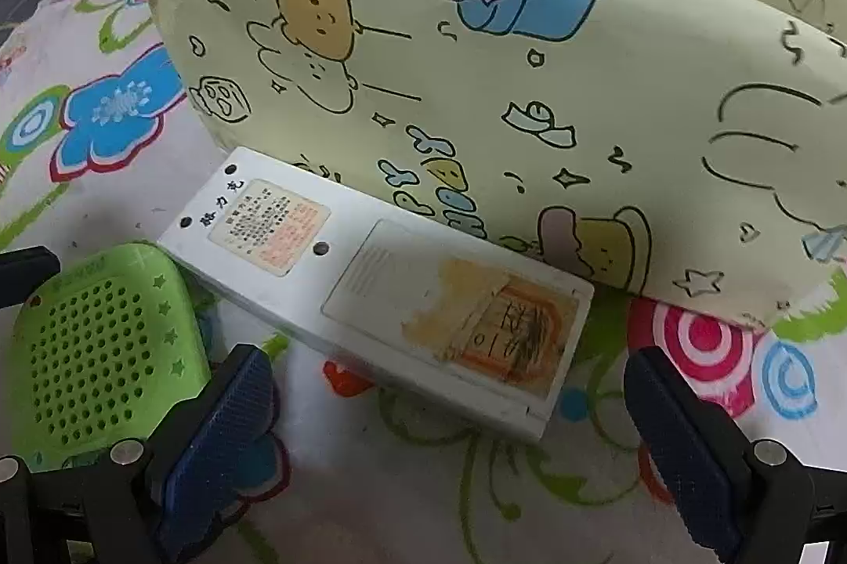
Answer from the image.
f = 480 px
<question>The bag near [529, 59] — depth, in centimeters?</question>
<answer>Roughly 8.1 cm from the viewpoint.</answer>
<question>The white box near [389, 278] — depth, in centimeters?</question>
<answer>Roughly 12.0 cm from the viewpoint.</answer>
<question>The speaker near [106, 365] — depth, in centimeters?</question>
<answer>Roughly 10.2 cm from the viewpoint.</answer>
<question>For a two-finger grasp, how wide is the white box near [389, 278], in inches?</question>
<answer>Looks like 1.7 in.</answer>
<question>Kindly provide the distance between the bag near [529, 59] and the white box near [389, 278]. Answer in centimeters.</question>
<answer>Just about 6.4 cm.</answer>
